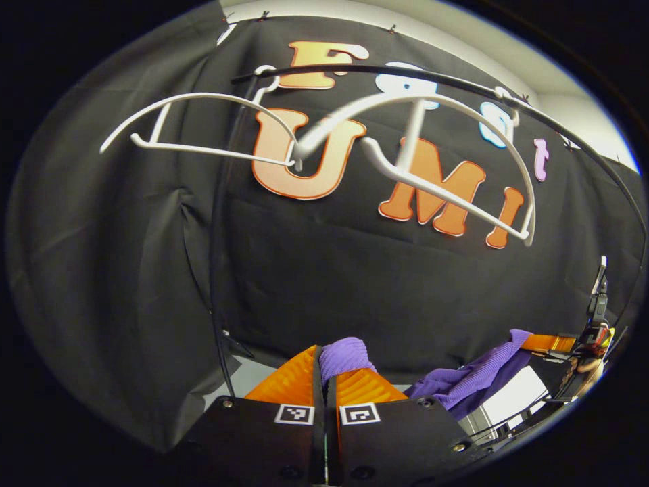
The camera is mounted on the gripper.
1. Checking: how far is the point at (459, 323) from my camera right now?
(A) 77 mm
(B) 170 mm
(C) 822 mm
(D) 374 mm
C
2. Between the point at (301, 205) and the point at (366, 339), how much farther out is the latter?
(A) 193 mm
(B) 287 mm
(C) 426 mm
(D) 130 mm
A
3. What's the camera depth reading for the point at (354, 193)?
(A) 910 mm
(B) 617 mm
B
4. Now find how far the point at (190, 327) is from the point at (454, 126).
(A) 726 mm
(B) 1273 mm
(C) 236 mm
(D) 414 mm
B
5. Does the camera see the point at (190, 327) from a shorter distance than the point at (309, 110)?
(A) Yes
(B) No
B
